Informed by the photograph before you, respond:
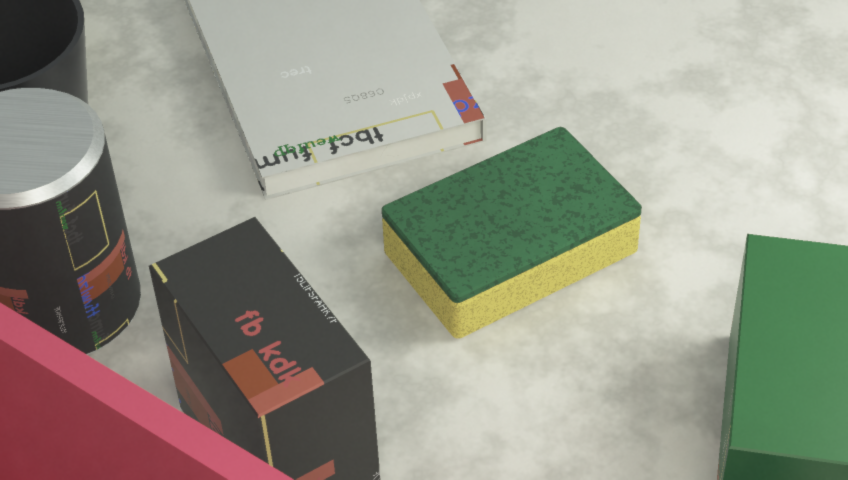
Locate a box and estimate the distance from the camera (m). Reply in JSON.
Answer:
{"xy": [266, 357], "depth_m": 0.636}

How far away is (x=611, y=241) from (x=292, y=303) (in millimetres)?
189

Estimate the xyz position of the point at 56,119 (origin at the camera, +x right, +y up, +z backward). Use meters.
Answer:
(-0.159, 0.052, -0.712)

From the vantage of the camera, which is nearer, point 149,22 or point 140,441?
point 140,441

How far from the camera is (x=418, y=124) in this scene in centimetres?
84.0

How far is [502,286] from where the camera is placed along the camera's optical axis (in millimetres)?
754

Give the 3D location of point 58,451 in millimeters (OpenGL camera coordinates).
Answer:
(-114, -66, -515)

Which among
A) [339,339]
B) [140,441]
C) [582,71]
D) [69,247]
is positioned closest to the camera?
[140,441]

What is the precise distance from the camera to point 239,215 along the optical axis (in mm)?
823

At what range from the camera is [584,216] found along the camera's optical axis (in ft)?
2.531

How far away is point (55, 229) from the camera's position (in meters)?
0.698

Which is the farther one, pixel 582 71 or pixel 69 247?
pixel 582 71

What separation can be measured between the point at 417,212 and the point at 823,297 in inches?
7.72

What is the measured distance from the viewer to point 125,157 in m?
0.854

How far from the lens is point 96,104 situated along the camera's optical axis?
88.2 centimetres

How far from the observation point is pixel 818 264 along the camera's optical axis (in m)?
0.696

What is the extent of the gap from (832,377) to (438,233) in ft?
0.656

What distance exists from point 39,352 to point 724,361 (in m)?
0.368
